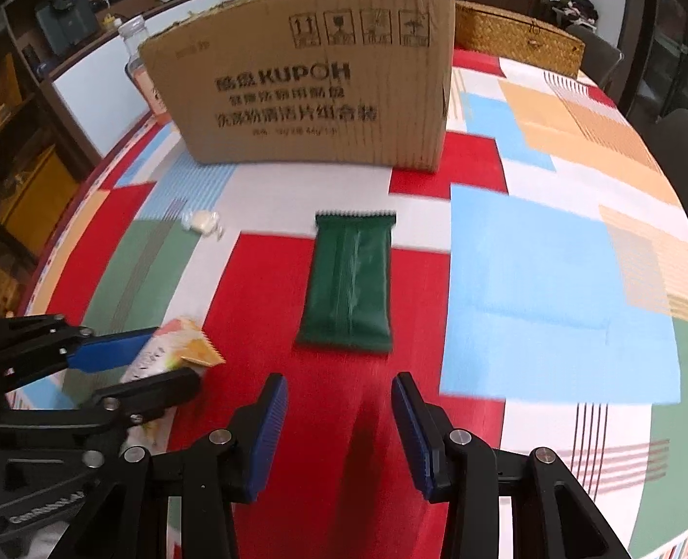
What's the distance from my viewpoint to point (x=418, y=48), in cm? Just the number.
13.4

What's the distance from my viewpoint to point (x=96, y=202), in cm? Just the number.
29.2

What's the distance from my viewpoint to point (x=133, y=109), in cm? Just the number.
77.7

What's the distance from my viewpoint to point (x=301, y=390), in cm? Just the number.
15.6

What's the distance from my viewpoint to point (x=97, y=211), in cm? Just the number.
28.0

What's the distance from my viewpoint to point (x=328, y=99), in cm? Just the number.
18.4

